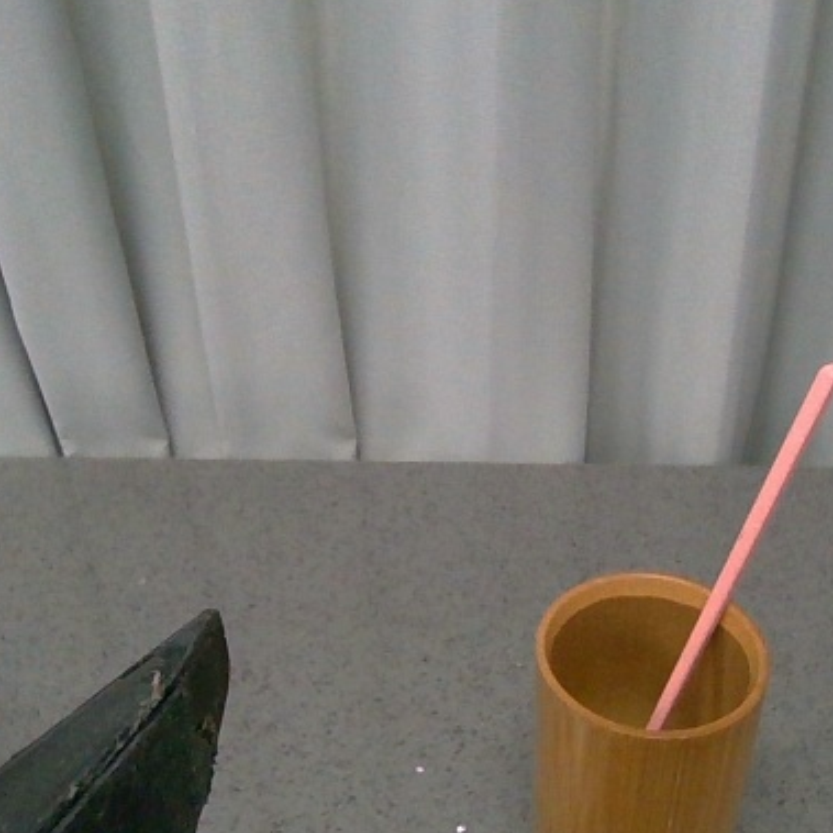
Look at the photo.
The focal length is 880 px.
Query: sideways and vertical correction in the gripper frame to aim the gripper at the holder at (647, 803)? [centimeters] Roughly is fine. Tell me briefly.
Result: Move 4 centimeters right and 19 centimeters down.
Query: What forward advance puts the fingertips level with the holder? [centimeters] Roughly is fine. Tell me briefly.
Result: Around 12 centimeters to go.
